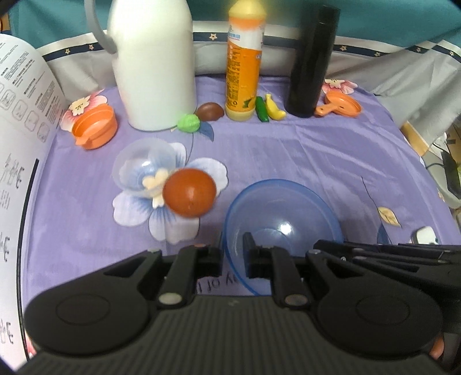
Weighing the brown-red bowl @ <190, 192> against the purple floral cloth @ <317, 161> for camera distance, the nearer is the brown-red bowl.
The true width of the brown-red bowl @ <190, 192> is 6.5 cm.
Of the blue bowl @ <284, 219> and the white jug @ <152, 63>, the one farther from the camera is the white jug.
